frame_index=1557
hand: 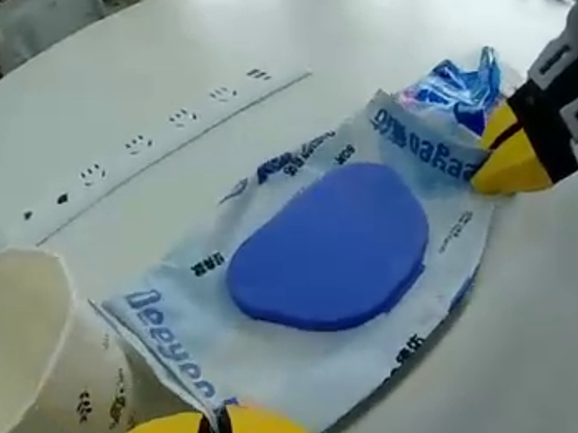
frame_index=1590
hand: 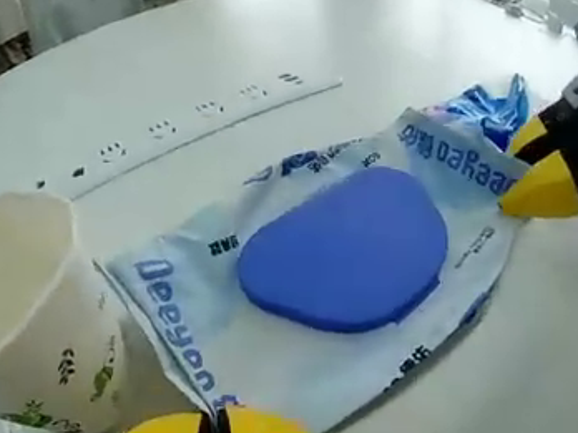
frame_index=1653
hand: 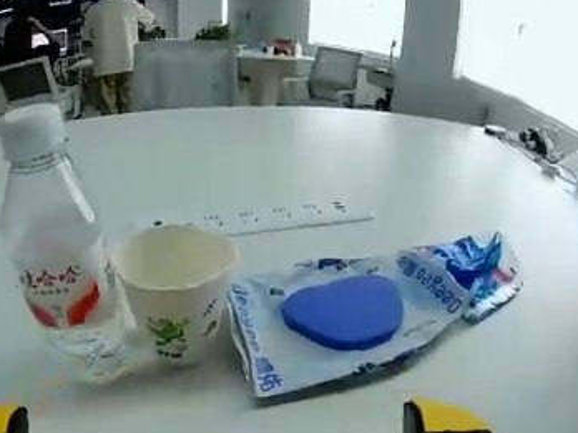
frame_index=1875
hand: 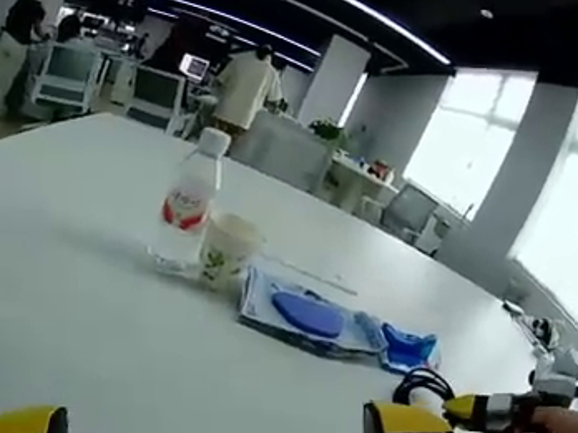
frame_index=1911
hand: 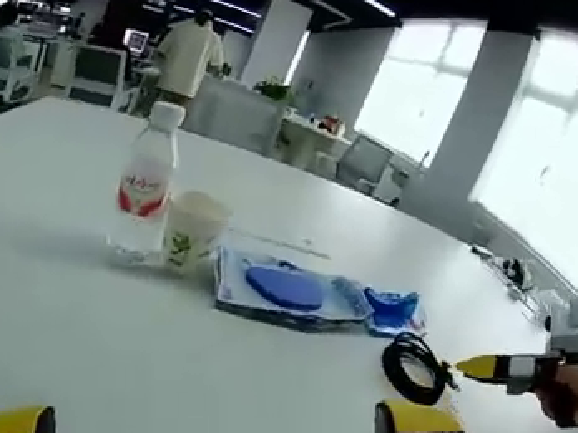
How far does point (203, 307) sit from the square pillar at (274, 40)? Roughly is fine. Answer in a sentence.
Going straight from the square pillar at (274, 40) to point (203, 307) covers 5999 millimeters.
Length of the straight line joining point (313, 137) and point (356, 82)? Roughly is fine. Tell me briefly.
Straight-line distance, point (313, 137) to point (356, 82): 2007 millimeters.
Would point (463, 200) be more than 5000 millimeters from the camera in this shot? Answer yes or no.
no
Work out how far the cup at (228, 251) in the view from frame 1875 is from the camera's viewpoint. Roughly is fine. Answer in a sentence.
The range from the camera to the cup at (228, 251) in the view from frame 1875 is 392 millimeters.
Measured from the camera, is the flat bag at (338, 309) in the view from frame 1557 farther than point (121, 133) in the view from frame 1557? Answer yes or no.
no
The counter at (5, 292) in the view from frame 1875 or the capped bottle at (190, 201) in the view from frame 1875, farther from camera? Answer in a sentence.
Between the capped bottle at (190, 201) in the view from frame 1875 and the counter at (5, 292) in the view from frame 1875, the one that lies farther from the camera is the capped bottle.
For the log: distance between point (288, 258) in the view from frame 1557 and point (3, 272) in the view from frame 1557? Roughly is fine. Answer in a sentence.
The actual distance between point (288, 258) in the view from frame 1557 and point (3, 272) in the view from frame 1557 is close to 118 millimeters.
